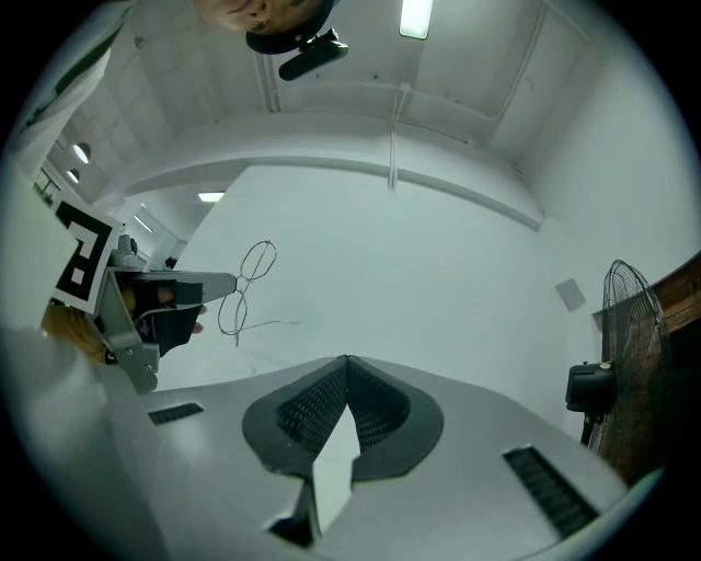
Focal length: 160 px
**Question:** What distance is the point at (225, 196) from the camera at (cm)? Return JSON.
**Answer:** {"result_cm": 78.9}

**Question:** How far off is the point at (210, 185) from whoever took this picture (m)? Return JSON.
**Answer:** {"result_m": 1.141}

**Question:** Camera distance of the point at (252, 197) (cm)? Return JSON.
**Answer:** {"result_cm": 78.4}

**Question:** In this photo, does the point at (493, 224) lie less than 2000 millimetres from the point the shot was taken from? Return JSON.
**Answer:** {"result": true}

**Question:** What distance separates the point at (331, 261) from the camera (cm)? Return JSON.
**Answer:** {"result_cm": 64.5}

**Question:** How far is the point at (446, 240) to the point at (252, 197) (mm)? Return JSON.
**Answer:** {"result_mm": 1036}

